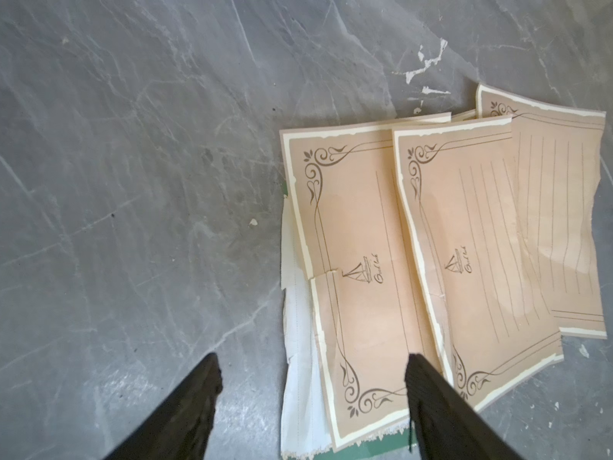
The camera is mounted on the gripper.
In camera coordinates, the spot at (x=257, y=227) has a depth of 16.5 centimetres.
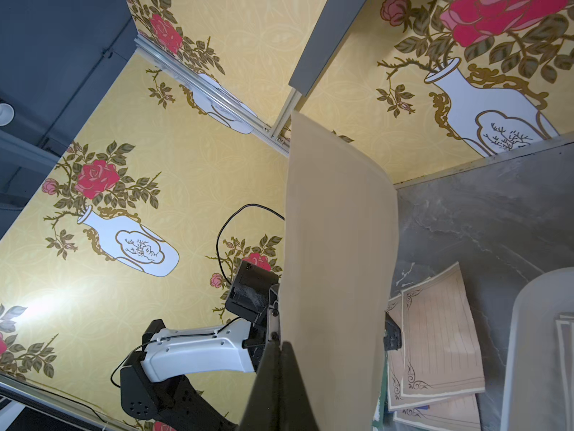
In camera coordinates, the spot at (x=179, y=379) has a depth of 40.3 centimetres.
